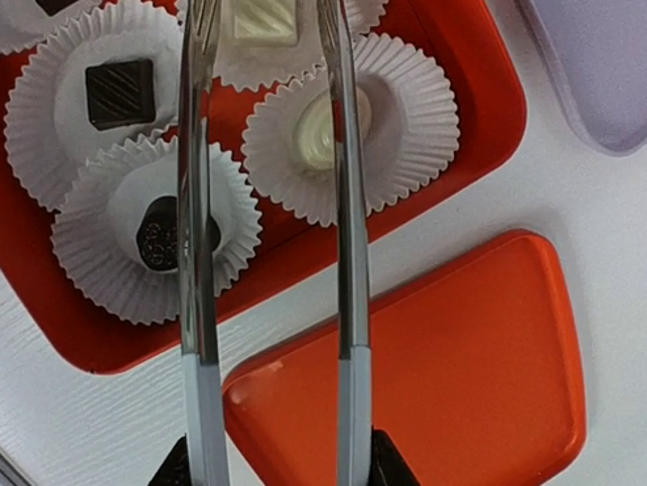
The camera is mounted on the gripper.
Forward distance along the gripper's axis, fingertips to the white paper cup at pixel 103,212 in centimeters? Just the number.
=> 10.6
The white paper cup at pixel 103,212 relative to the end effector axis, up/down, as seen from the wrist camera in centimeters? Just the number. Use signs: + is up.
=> 1.3
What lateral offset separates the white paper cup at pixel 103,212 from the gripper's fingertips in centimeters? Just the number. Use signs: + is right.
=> -7.4
